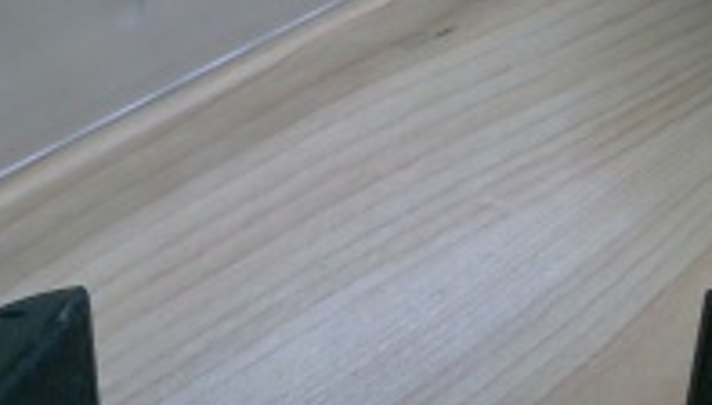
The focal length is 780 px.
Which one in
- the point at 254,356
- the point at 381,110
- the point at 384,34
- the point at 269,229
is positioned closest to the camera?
the point at 254,356

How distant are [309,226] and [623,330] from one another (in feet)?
0.243

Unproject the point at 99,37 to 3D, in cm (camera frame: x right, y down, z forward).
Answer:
(-5.9, -3.7, 18.2)

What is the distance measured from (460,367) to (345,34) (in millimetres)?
109

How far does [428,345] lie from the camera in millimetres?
165

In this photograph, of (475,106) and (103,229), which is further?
(475,106)

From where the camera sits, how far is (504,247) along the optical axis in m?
0.183

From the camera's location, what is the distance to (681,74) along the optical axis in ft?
0.741

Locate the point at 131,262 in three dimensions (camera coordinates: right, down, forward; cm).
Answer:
(-5.1, 1.4, 17.4)

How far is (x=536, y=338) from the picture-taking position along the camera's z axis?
16.7 centimetres

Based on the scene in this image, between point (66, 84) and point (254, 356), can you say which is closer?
point (254, 356)

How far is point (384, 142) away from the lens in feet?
0.663

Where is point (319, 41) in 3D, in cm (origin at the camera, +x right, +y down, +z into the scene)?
(-1.1, -4.5, 22.6)

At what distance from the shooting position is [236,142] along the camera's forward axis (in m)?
0.199

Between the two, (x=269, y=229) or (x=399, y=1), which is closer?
(x=269, y=229)

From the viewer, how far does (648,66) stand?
227 millimetres

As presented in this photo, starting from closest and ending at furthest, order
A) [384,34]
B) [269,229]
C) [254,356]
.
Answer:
[254,356]
[269,229]
[384,34]

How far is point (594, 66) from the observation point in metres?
0.226

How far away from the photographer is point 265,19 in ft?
0.709

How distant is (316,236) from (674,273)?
3.24 inches

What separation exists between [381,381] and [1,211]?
9.8 centimetres

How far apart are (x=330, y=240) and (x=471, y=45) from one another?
81 millimetres
